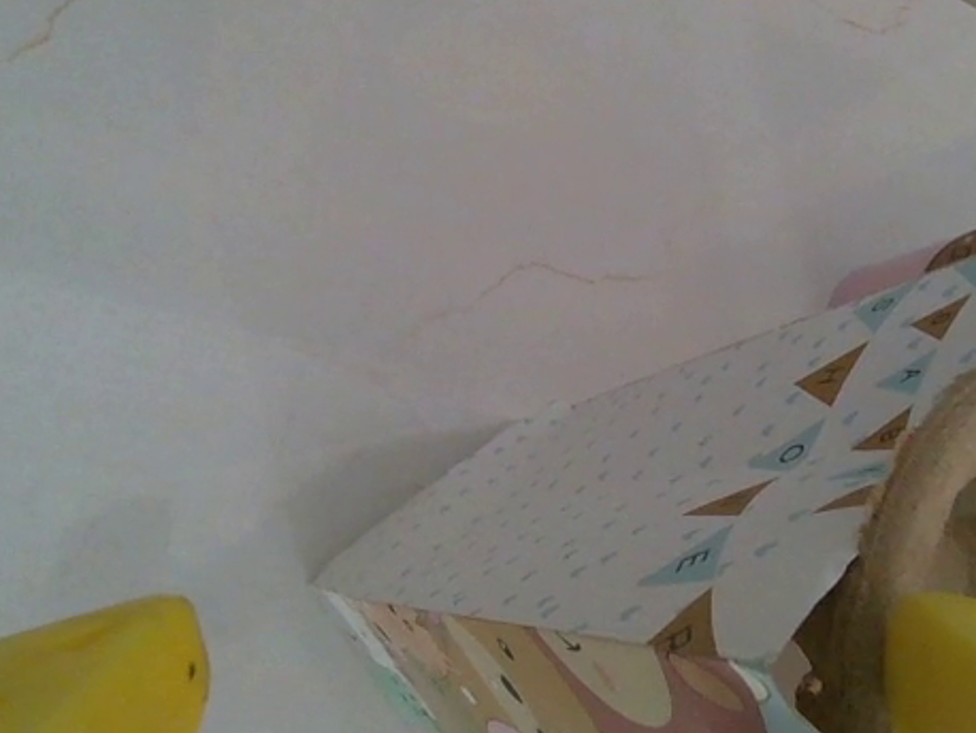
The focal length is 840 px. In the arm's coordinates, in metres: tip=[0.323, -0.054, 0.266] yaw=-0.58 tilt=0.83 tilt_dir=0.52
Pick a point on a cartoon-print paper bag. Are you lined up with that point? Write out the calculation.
Cartoon-print paper bag: pixel (576, 612)
Where the gripper would land if lowered vertically: (243, 584)
Error right in the picture ≈ 0.022 m
Error up in the picture ≈ 0.000 m
Picture right, in the arm's axes = (cos(yaw), sin(yaw)) = (cos(-0.58), sin(-0.58)) = (0.836, -0.548)
Picture up, in the arm's axes = (-sin(yaw), cos(yaw)) = (0.548, 0.836)
Move = error right * picture right + error up * picture up = 0.022 * (0.836, -0.548) + 0.000 * (0.548, 0.836) = (0.018, -0.012) m
Target = tip + move = (0.323, -0.054) + (0.018, -0.012) = (0.341, -0.066) m
Length of the move = sqrt(0.018^2 + (-0.012)^2) = 0.022 m
Lined up (within 0.02 m)? 0.022 >= 0.02, so no
